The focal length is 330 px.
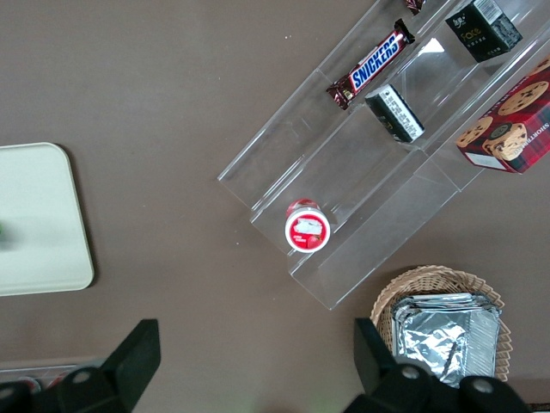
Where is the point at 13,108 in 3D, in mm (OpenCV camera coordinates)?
(-440, -163, 543)

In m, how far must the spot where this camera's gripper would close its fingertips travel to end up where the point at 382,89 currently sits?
0.334

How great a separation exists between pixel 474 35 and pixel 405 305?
0.389 metres

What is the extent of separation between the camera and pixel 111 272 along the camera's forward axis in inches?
23.77

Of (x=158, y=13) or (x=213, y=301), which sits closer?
(x=158, y=13)

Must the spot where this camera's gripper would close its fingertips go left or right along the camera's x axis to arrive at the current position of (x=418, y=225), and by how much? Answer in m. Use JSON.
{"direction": "right", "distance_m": 0.188}

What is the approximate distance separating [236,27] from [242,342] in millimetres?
550

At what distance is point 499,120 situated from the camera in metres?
0.351

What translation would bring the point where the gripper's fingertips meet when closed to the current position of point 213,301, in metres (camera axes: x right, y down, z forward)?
(-0.112, 0.122, 0.458)

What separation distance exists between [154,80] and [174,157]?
0.125 meters

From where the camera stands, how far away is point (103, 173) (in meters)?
0.565

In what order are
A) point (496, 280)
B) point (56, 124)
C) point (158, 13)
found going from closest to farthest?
point (158, 13) < point (56, 124) < point (496, 280)

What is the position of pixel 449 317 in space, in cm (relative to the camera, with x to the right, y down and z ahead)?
(28.3, 18.3, 54.5)

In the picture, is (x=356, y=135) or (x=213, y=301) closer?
(x=356, y=135)

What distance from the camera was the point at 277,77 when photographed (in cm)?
52.7

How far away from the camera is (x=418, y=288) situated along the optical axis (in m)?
0.563

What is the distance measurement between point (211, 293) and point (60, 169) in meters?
0.340

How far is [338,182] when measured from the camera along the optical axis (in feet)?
1.836

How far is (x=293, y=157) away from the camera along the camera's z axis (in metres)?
0.554

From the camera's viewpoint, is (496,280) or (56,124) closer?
(56,124)

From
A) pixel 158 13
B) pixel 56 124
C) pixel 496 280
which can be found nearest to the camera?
pixel 158 13

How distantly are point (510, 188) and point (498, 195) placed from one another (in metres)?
0.023

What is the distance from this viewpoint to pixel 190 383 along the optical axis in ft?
2.140

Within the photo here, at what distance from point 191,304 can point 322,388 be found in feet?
1.011

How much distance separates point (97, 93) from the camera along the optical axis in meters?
0.536

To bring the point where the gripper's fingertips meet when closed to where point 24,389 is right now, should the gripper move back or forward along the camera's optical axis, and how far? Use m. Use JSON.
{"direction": "back", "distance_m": 0.063}

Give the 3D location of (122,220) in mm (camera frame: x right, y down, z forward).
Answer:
(-276, 24, 582)
